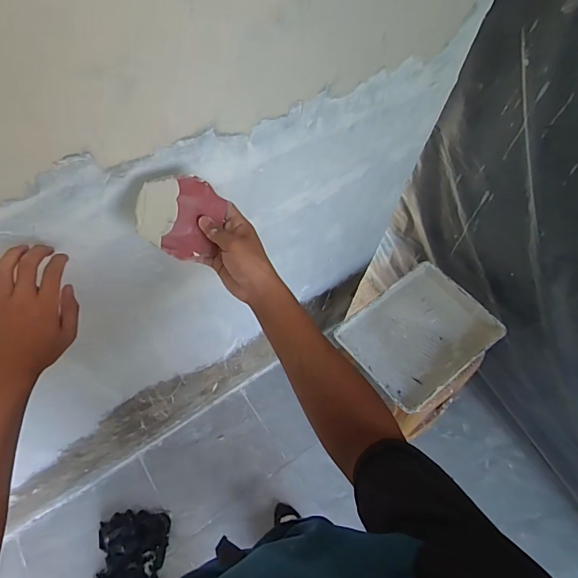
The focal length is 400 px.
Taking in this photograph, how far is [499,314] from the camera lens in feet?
3.672

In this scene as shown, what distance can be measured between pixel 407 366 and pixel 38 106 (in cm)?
95.2

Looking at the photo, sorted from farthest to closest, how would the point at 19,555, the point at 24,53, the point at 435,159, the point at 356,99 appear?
the point at 19,555
the point at 435,159
the point at 356,99
the point at 24,53

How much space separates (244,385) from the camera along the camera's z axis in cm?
140.2

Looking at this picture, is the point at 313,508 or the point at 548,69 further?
the point at 313,508

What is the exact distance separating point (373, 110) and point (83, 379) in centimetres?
72.1

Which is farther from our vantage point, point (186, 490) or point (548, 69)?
point (186, 490)

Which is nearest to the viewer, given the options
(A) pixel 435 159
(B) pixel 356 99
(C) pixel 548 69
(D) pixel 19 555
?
(B) pixel 356 99

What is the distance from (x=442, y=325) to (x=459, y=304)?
0.069 meters

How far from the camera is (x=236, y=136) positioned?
514mm

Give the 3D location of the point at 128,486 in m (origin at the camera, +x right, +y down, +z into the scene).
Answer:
(-0.502, 0.612, 1.235)

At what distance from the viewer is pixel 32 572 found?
1.118 metres

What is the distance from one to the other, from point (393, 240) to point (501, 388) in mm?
555

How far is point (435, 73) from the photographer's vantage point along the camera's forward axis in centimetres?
67.0

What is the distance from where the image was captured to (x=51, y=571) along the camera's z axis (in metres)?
1.126

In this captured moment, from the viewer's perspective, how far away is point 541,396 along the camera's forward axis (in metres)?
1.145

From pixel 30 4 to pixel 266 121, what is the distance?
11.47 inches

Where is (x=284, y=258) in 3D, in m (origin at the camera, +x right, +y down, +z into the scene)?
(-0.011, -0.067, 0.863)

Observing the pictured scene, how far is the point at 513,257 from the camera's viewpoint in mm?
961

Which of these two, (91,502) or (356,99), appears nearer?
(356,99)

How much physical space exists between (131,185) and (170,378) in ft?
2.103

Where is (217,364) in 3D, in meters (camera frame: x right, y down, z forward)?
(-0.203, 0.209, 1.114)

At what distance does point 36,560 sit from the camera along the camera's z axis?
1.134 metres
